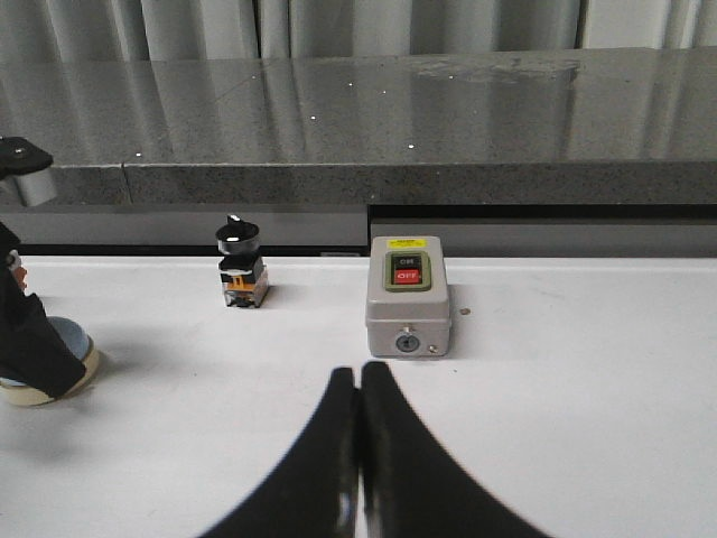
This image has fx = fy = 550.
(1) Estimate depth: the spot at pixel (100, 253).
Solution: ~56.3 cm
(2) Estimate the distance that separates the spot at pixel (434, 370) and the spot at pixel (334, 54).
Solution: ~84.9 cm
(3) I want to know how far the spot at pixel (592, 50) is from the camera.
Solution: ~95.4 cm
